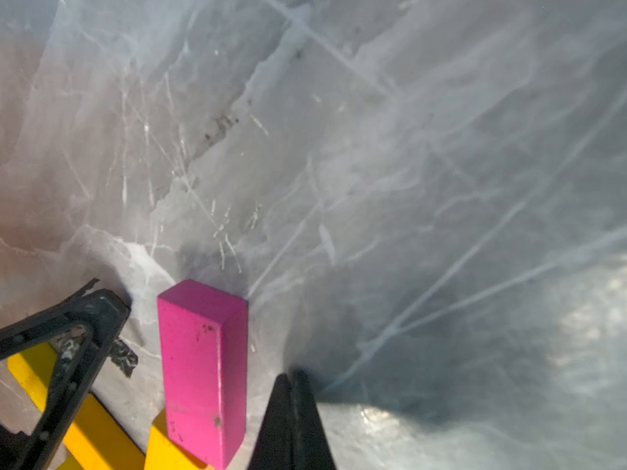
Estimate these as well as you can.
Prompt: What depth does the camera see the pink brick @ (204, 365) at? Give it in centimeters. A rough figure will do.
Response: 9 cm

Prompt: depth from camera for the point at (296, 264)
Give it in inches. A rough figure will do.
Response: 3 in

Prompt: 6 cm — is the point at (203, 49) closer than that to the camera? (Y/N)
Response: N

